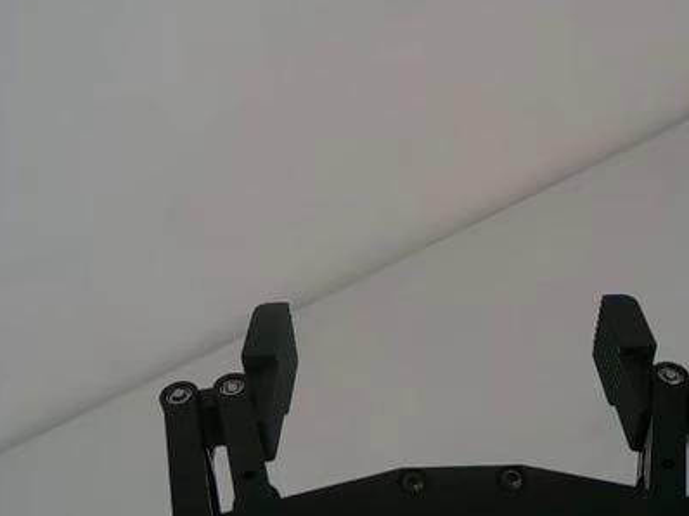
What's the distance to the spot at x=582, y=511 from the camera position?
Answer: Approx. 11 cm.
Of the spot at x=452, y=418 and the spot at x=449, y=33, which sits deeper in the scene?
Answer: The spot at x=449, y=33.
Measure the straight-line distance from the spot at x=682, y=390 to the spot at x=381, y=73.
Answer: Approx. 38 cm.
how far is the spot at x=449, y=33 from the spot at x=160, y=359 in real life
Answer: Approx. 31 cm.
